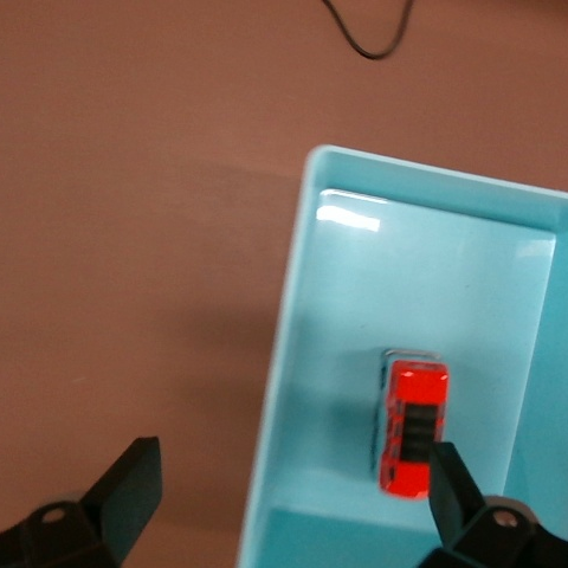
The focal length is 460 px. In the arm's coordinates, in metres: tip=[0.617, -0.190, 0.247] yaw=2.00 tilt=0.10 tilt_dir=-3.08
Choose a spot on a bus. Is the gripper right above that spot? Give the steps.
Bus: at (412, 430)
Going straight down, the gripper lands at: (305, 345)
Offset right in the image ≈ 0.084 m
Offset up in the image ≈ -0.059 m
Image right, in the arm's axes = (cos(yaw), sin(yaw)) = (cos(2.00), sin(2.00)) = (-0.416, 0.909)
Image up, in the arm's axes = (-sin(yaw), cos(yaw)) = (-0.909, -0.416)
Move = offset right · image right + offset up · image up = 0.084 · (-0.416, 0.909) + (-0.059) · (-0.909, -0.416) = (0.019, 0.101) m
Target = tip + move = (0.617, -0.190) + (0.019, 0.101) = (0.636, -0.089) m
Length of the move = √(0.019² + 0.101²) = 0.103 m
Lined up (within 0.02 m)? 0.103 ≥ 0.02, so no
